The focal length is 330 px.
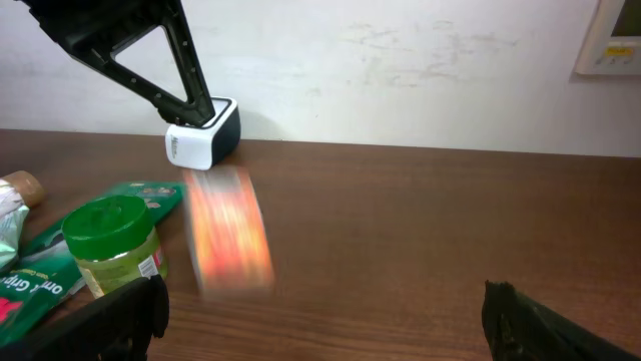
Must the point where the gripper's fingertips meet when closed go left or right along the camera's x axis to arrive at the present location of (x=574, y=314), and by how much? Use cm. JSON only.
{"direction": "right", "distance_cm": 23.1}

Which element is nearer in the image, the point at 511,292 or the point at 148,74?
the point at 511,292

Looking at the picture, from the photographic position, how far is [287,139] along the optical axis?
646mm

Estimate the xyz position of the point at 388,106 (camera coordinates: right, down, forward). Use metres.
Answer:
(0.128, -0.131, 0.589)

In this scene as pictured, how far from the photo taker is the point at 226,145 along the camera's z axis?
56.6 centimetres

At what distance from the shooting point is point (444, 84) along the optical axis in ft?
1.83

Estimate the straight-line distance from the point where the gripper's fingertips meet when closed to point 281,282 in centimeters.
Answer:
24.1

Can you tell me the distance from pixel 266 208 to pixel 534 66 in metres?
0.49

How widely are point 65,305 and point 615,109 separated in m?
0.81

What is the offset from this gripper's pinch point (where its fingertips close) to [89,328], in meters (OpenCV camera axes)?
(-0.048, -0.003, -0.027)

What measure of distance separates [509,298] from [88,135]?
2.635 ft

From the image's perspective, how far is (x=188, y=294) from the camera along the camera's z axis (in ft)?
1.02

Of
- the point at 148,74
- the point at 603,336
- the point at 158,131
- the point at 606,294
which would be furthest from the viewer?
the point at 158,131

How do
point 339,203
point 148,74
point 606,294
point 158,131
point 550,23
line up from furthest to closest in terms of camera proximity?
point 158,131
point 148,74
point 550,23
point 339,203
point 606,294

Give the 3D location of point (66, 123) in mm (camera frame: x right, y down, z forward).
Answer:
(-538, -119, 690)

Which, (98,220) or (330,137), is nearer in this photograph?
(98,220)

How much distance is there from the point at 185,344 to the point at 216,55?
48.3 cm

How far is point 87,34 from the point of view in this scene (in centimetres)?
16.5

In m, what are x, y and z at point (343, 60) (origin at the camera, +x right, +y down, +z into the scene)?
(0.044, -0.204, 0.560)

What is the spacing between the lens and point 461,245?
0.37m

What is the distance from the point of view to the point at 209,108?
0.722 ft

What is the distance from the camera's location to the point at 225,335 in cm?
27.3

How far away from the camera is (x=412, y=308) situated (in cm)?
29.5

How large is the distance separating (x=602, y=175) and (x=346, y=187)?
0.42 meters

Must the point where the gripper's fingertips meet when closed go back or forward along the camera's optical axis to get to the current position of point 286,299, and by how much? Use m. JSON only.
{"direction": "forward", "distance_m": 0.210}

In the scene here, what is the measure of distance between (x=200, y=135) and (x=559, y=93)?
0.60m

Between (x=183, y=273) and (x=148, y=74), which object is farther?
(x=148, y=74)
